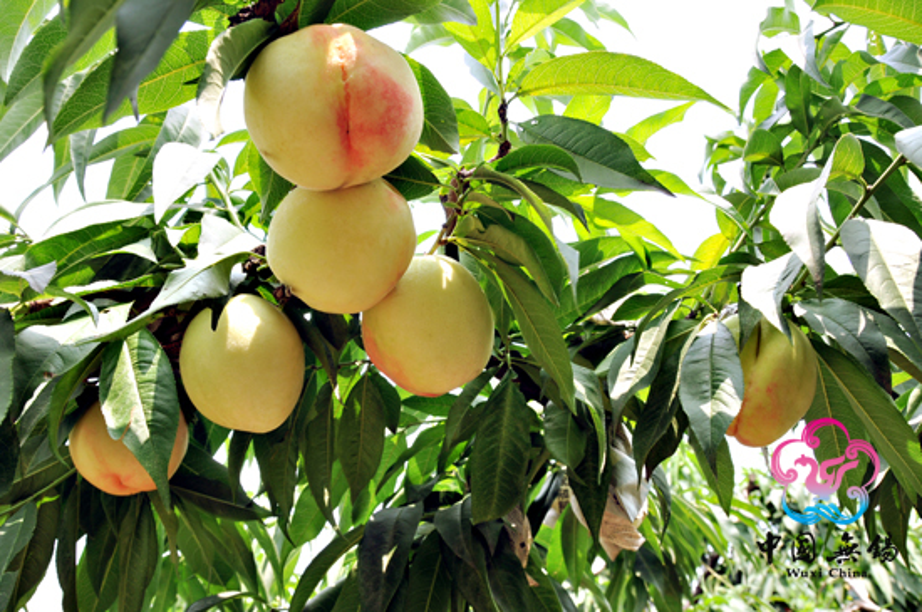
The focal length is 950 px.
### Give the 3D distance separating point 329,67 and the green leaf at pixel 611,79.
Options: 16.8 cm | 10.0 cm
16.8 cm

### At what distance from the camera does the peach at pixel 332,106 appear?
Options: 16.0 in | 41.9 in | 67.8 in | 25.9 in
16.0 in

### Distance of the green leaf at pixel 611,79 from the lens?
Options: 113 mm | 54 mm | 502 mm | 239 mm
502 mm

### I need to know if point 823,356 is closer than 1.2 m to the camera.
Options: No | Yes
Yes

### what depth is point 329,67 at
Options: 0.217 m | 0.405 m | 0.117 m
0.405 m

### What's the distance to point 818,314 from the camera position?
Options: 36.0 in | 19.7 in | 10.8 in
19.7 in

